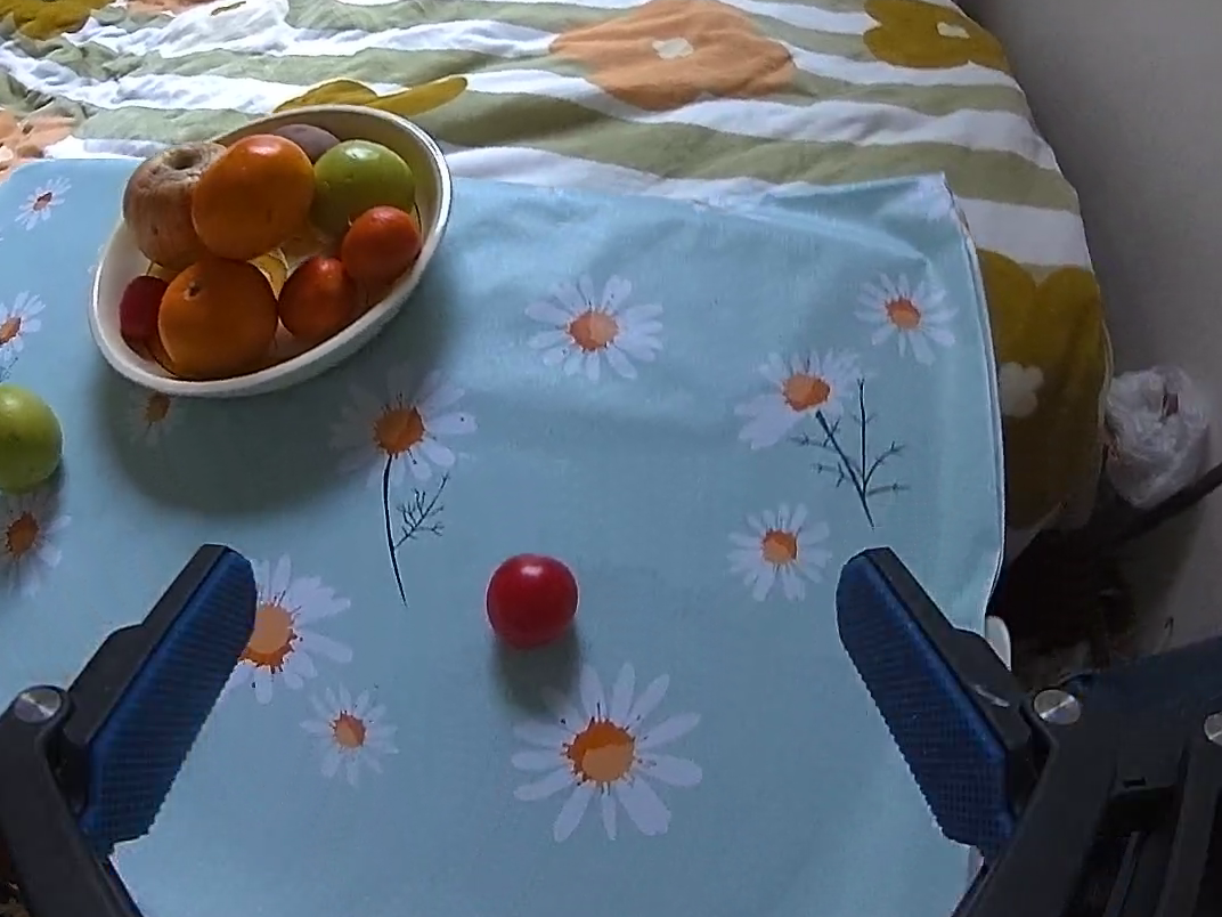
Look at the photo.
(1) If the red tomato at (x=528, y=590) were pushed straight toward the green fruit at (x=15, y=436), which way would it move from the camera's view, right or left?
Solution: left
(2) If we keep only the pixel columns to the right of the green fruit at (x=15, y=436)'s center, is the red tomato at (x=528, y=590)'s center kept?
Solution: yes
